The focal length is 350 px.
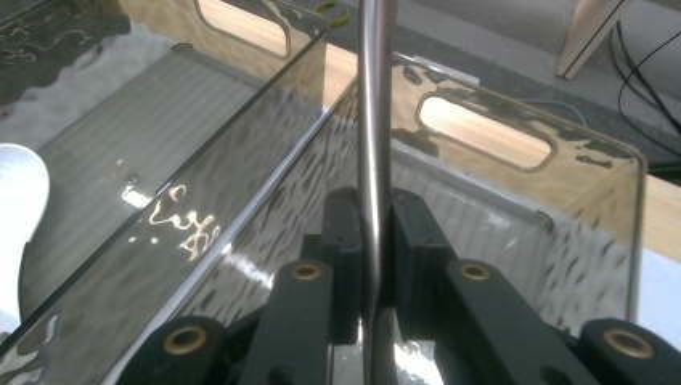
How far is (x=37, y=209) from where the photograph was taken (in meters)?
0.204

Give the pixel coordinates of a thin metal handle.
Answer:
[375, 121]

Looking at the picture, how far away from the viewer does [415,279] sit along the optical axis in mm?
77

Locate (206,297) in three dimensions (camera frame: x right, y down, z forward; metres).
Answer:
(-0.052, 0.041, 0.137)

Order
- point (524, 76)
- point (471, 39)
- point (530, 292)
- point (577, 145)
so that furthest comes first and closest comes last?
point (471, 39) → point (524, 76) → point (530, 292) → point (577, 145)

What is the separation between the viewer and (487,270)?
0.071 metres

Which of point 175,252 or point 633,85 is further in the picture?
point 633,85

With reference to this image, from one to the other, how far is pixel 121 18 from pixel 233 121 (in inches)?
6.23

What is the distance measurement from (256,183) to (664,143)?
1533 millimetres

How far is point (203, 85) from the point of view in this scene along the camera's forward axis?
28.1 centimetres

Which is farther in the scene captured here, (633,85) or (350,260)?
(633,85)

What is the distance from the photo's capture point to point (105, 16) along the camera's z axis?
0.786 feet

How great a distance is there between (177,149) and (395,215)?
20.9 centimetres

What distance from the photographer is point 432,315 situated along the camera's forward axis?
0.257 feet

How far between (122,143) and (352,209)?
8.81 inches

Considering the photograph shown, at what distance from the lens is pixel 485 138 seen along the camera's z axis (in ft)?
0.724

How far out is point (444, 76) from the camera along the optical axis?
0.200m

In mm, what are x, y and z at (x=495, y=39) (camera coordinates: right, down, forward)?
(645, -639, 1429)
